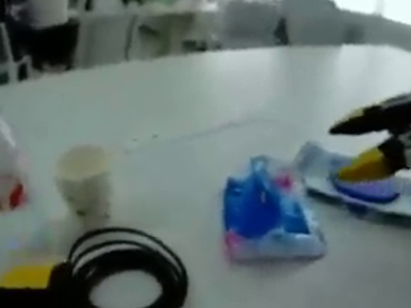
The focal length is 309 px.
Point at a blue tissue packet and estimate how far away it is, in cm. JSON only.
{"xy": [269, 217], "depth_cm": 32.5}
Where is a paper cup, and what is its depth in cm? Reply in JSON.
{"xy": [84, 183], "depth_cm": 26.5}
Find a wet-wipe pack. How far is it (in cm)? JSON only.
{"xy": [378, 195], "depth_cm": 37.4}
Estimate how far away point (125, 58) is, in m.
1.679
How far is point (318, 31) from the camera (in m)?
1.613
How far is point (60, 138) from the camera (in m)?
0.482
